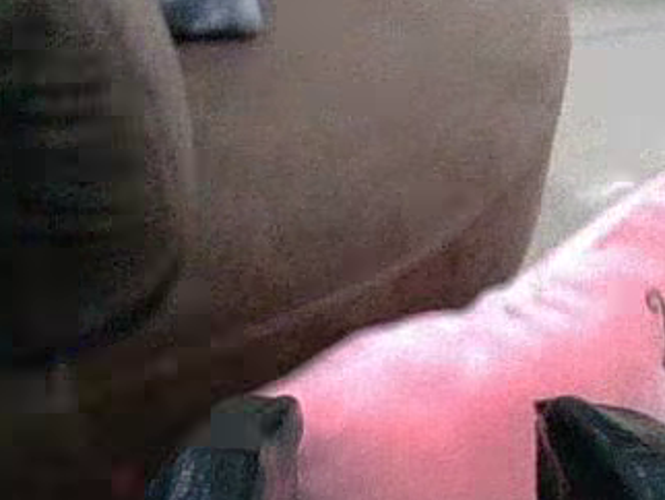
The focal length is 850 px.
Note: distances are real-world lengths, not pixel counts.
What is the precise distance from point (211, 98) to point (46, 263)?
0.585ft

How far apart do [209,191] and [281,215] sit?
4.2cm

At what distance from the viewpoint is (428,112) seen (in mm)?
500

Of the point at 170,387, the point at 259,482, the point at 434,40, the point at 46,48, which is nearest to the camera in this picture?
the point at 259,482

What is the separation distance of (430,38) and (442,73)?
2.9 centimetres

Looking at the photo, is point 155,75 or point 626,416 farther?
point 155,75

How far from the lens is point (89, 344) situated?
0.407 m

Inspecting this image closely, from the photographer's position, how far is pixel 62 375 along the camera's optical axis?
41.3 centimetres

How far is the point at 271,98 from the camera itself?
49.5 cm

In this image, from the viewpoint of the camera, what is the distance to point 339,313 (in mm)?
446

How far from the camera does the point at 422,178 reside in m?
0.479

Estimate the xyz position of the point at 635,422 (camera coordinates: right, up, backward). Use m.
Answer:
(0.031, -0.017, -0.083)

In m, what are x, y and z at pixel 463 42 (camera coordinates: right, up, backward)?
(0.081, 0.127, -0.540)

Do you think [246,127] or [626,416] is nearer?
[626,416]

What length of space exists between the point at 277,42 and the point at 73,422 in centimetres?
25.3

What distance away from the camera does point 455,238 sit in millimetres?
479

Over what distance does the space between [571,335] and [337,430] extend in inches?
5.00

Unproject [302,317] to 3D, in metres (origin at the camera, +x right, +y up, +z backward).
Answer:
(-0.016, -0.036, -0.439)

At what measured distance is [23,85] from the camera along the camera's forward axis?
0.288m

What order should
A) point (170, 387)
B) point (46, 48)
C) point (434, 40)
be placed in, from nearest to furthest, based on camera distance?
1. point (46, 48)
2. point (170, 387)
3. point (434, 40)

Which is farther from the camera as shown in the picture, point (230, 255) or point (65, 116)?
point (230, 255)

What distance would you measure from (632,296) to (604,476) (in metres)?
0.379

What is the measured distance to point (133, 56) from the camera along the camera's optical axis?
0.318 metres
